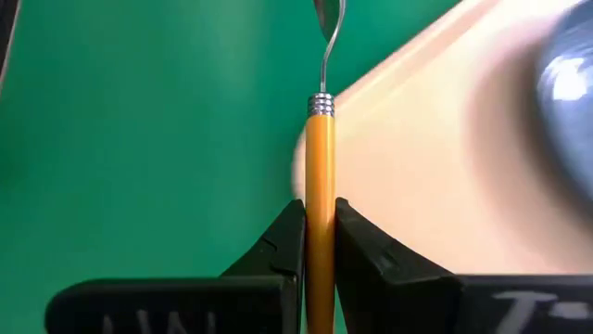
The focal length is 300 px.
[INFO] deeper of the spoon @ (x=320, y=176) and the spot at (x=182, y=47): spot at (x=182, y=47)
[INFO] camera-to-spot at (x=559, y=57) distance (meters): 0.259
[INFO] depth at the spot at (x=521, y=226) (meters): 0.224
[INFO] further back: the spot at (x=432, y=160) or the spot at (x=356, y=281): spot at (x=432, y=160)
